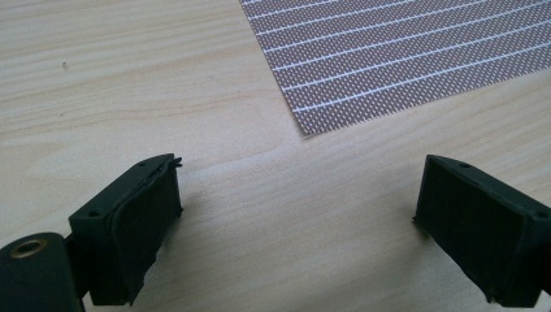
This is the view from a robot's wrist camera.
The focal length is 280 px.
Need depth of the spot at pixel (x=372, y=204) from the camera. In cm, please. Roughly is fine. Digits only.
10
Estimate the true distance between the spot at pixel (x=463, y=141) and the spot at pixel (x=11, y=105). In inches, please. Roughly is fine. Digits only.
7
